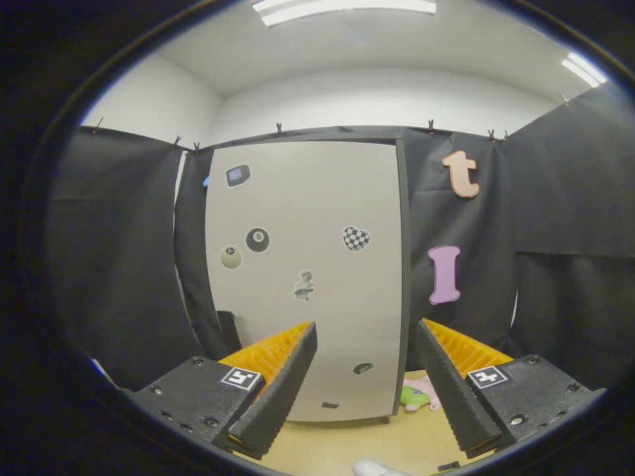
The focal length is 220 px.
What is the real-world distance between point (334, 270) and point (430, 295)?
71.8 centimetres

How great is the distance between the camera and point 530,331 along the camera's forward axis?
22.39 inches

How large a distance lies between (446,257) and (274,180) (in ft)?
2.780

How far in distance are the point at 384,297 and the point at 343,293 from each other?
83 millimetres

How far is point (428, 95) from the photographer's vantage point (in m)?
0.961

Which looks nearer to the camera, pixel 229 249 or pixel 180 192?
pixel 229 249

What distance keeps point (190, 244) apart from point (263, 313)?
37.89 inches

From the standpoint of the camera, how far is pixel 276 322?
0.412m

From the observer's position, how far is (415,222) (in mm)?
919

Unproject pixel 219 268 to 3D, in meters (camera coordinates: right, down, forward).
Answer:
(-0.209, 0.068, 0.419)

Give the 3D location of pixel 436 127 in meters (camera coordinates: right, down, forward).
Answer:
(0.626, -0.735, 0.933)

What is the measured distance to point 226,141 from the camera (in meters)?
1.267

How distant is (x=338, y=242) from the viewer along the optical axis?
40.8cm

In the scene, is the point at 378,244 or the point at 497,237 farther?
the point at 497,237

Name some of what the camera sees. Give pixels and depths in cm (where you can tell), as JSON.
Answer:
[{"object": "pale wooden floor", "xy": [354, 443]}, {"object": "white wall", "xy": [380, 98], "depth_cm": 104.4}, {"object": "pink-and-green shoe", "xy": [419, 396], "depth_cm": 48.1}]

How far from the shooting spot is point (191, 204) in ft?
3.839

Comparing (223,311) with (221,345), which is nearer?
(223,311)

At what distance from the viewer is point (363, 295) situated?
15.87 inches
